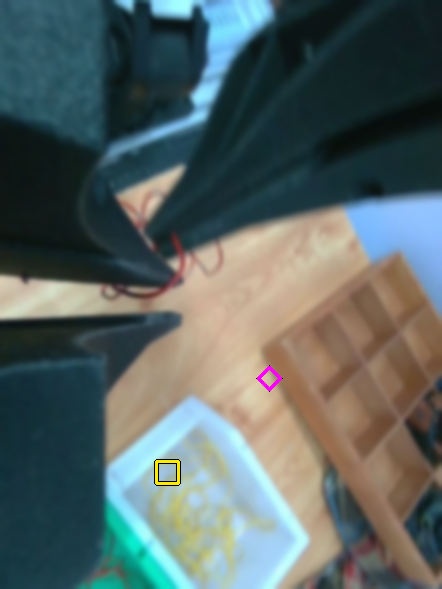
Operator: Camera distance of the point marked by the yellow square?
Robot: 39.5 centimeters
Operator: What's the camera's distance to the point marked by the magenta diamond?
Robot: 48.1 centimeters
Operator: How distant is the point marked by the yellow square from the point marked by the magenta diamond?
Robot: 16.4 centimeters
